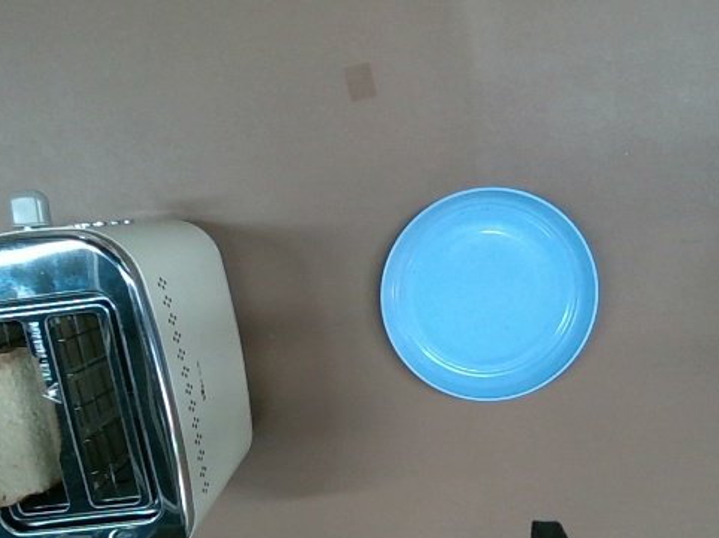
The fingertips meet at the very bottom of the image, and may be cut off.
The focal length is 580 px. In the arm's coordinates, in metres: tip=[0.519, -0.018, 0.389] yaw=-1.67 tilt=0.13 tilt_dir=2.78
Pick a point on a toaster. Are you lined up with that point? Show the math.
Toaster: pixel (118, 306)
Going straight down, the gripper lands at: (403, 293)
Offset right in the image ≈ -0.180 m
Offset up in the image ≈ 0.024 m (measured parallel to the ground, though from here the point appears below the landing spot)
Image right, in the arm's axes = (cos(yaw), sin(yaw)) = (cos(-1.67), sin(-1.67)) = (-0.099, -0.995)
Image up, in the arm's axes = (-sin(yaw), cos(yaw)) = (0.995, -0.099)
Move = offset right · image right + offset up · image up = -0.180 · (-0.099, -0.995) + 0.024 · (0.995, -0.099) = (0.042, 0.177) m
Goal = tip + move = (0.519, -0.018) + (0.042, 0.177) = (0.561, 0.159) m
Distance to move = √(0.042² + 0.177²) = 0.182 m
Lined up (within 0.02 m)? 0.182 ≥ 0.02, so no
